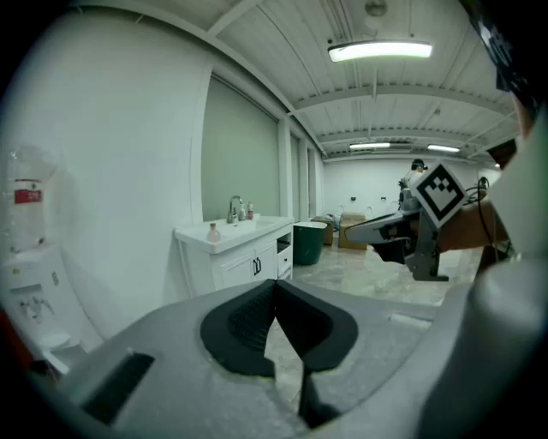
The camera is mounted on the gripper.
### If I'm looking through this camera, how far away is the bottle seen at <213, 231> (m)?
It's 0.668 m away.

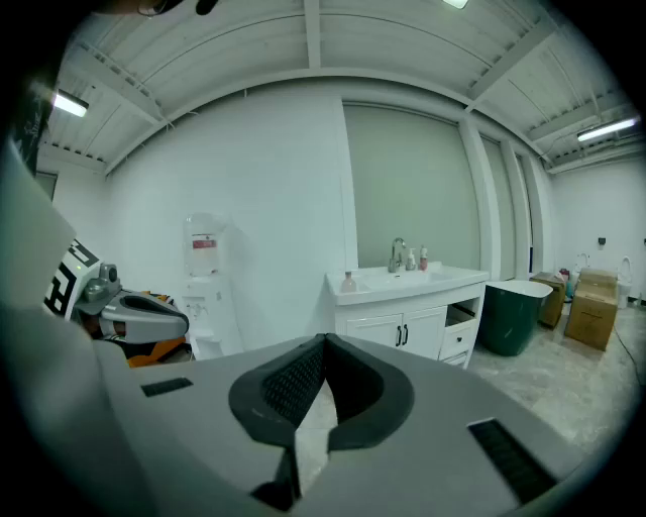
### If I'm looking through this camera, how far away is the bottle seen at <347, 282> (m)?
It's 0.732 m away.

